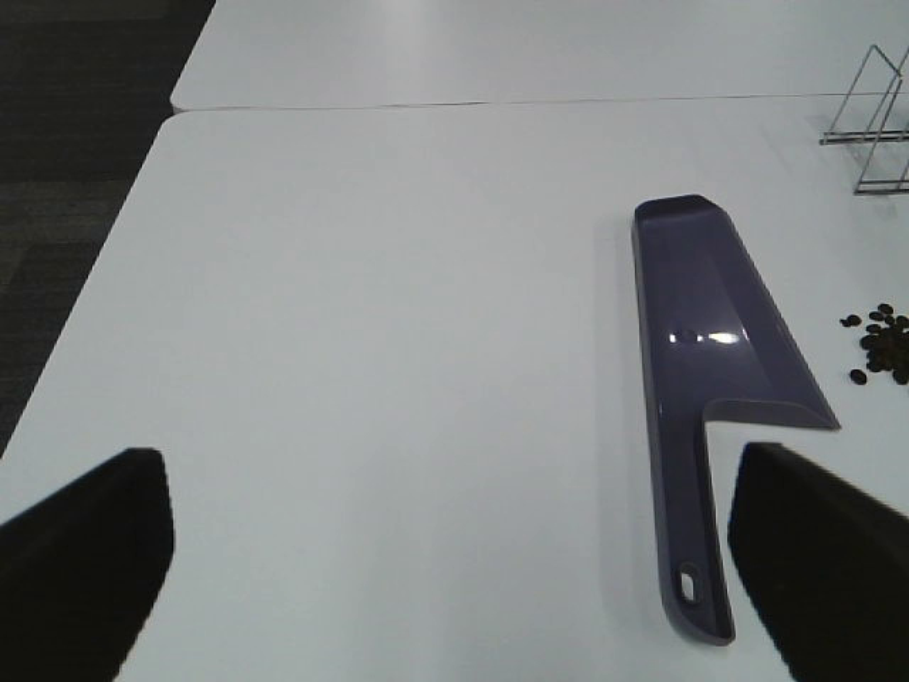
the dustpan seen at 717,343 offset from the fingertips along pointing direction: 31.3 cm
the dustpan seen at 717,343 left-right relation to gripper: right
